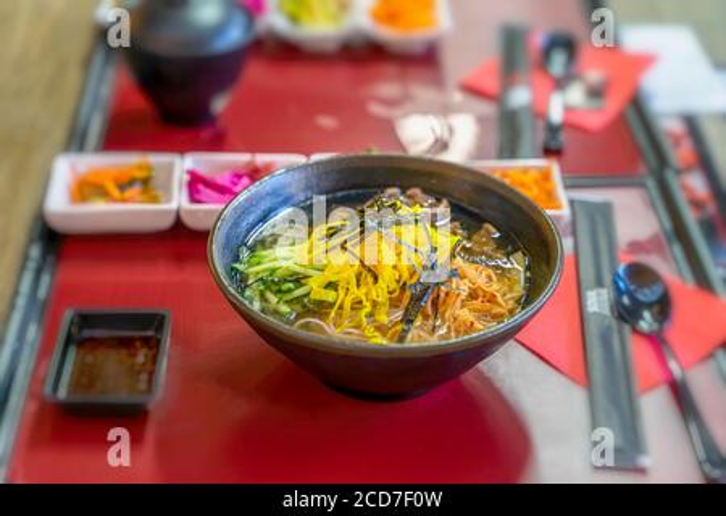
Looking at the brown ceramic bowl at pixel (370, 181) and the bowl rim at pixel (362, 344), the camera sits closer to the bowl rim.
Of pixel (336, 2) and pixel (455, 199), the camera is closer to pixel (455, 199).
The camera is separated from the small square sauce dish at pixel (105, 208) by 905 mm.
The distance from the camera to pixel (680, 370) is 826 mm.
In camera coordinates, pixel (25, 362) has a depth of 816 mm.
